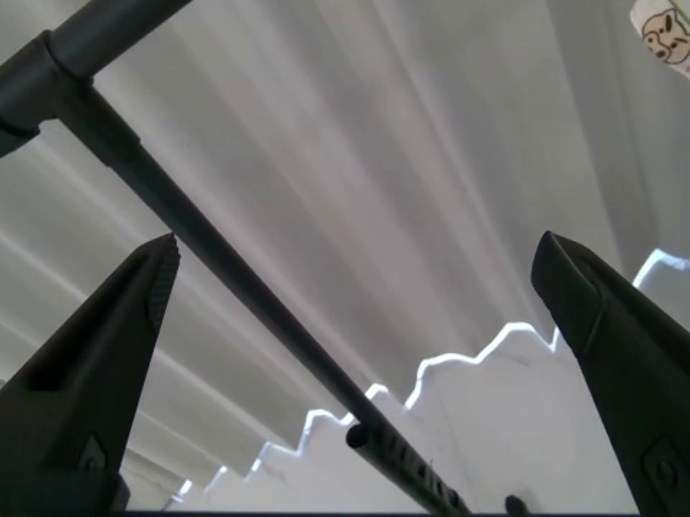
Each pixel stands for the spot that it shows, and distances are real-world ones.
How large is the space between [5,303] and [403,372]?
39.32 inches

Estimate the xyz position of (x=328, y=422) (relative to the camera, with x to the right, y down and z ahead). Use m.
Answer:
(-0.051, 0.507, 1.429)

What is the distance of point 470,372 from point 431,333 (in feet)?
0.52

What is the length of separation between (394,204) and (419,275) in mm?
221

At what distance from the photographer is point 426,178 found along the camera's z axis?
984 mm

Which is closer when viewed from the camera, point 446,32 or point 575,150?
point 446,32

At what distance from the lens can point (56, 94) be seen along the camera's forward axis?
26.1 centimetres

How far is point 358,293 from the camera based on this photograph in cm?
115.8

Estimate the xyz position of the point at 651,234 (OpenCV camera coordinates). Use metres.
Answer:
(0.741, -0.057, 1.160)

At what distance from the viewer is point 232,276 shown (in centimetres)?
33.2

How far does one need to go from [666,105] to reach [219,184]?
88.8cm

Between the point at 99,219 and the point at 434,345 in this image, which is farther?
the point at 434,345

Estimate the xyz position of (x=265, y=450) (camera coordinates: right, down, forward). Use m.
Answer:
(-0.256, 0.618, 1.479)

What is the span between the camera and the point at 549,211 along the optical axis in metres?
1.07

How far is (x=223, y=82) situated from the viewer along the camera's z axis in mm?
803

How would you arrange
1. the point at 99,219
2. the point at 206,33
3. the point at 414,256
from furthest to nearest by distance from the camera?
the point at 414,256
the point at 99,219
the point at 206,33

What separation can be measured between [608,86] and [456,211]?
1.196 ft

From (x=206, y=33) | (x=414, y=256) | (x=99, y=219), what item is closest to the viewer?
(x=206, y=33)

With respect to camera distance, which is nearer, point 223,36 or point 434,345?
point 223,36

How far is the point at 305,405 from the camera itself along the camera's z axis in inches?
55.45

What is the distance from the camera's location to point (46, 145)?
0.78 metres

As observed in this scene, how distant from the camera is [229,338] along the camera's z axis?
118.4 centimetres

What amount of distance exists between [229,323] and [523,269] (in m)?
0.73
